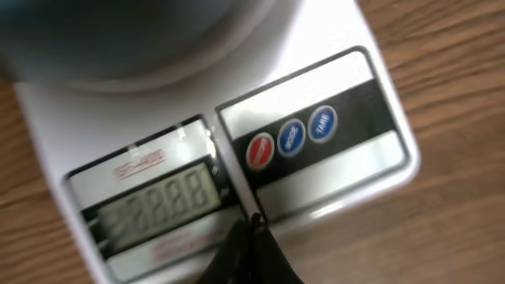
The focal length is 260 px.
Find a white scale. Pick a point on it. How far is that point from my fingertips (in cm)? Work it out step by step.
Where the fingertips would meet: pixel (250, 233), depth ≈ 9.5 cm
White scale: pixel (278, 133), depth ≈ 10.8 cm
Ahead = object depth − fingertip depth = 10.8 − 9.5 = 1.3 cm
Right of the fingertips ≈ 1.1 cm
Down from the fingertips ≈ -3.7 cm
Straight-line distance = √(ahead² + right² + down²) = √(1.3² + 1.1² + (-3.7)²) = 4.1 cm
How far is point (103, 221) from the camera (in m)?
0.11
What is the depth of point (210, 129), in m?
0.11
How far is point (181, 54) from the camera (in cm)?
10.6
